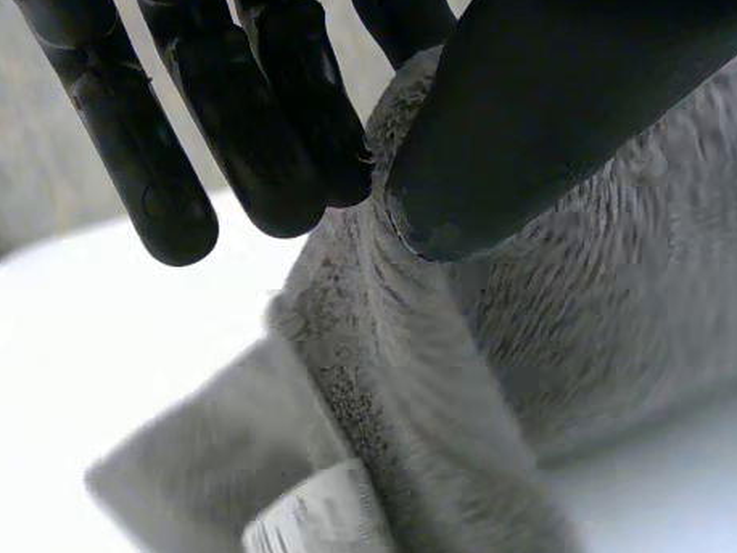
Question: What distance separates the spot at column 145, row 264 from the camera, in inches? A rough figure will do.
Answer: 23 inches

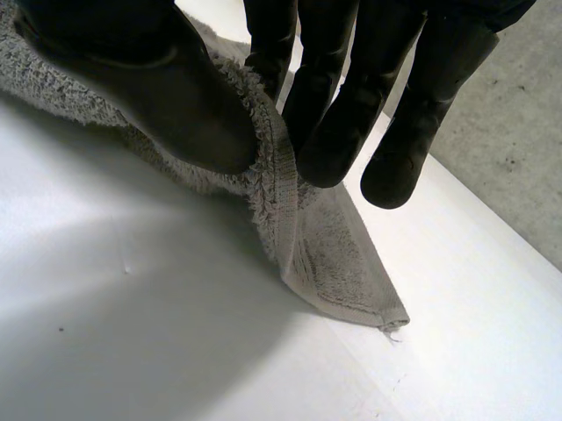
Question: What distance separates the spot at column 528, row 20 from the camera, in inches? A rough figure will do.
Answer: 21 inches

